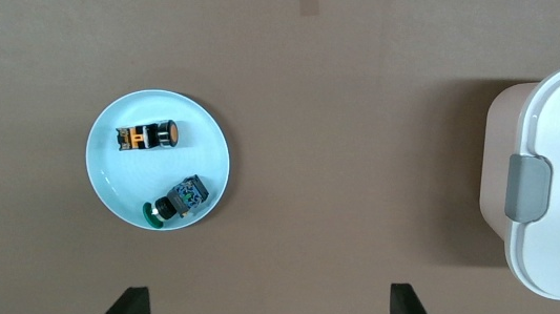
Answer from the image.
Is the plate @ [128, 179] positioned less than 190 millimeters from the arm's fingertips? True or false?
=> false
